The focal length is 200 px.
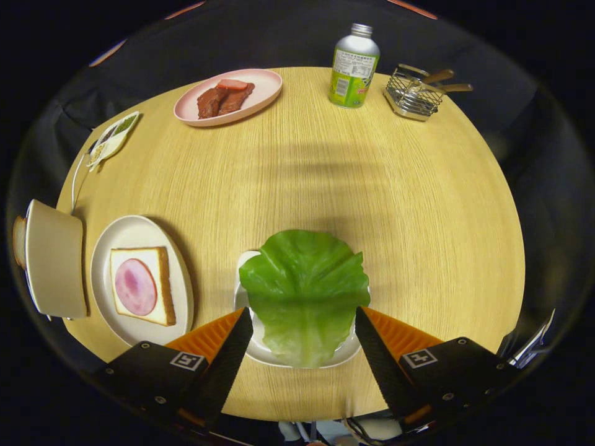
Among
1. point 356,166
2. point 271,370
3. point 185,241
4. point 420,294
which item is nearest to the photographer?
point 271,370

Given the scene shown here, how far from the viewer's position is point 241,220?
9.08 inches

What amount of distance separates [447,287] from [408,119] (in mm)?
333

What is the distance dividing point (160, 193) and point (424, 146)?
42.0 cm

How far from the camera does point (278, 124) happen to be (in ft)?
0.921

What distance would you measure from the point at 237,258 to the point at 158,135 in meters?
0.319

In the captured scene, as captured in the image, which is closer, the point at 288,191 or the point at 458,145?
the point at 288,191

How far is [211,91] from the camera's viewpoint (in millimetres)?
274

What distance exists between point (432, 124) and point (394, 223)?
28.3cm

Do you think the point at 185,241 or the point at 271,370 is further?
the point at 185,241

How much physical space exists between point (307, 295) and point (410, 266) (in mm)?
129

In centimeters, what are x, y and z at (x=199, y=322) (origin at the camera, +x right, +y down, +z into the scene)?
(-11.7, 13.2, 19.2)

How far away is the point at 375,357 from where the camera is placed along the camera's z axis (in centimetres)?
8.5

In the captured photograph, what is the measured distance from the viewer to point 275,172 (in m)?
0.251

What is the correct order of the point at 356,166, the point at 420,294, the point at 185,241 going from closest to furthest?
the point at 420,294 → the point at 185,241 → the point at 356,166

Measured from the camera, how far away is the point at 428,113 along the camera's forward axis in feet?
0.855

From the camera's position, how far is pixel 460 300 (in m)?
0.188

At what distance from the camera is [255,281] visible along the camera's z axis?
7.25 inches

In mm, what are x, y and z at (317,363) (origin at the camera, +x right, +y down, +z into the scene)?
(19, 169, 164)

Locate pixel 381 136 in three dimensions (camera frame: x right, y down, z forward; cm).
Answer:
(12.9, -15.7, 27.3)

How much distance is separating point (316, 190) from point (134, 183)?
0.987ft

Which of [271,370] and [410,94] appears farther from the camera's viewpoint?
[410,94]

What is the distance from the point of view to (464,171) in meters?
0.254
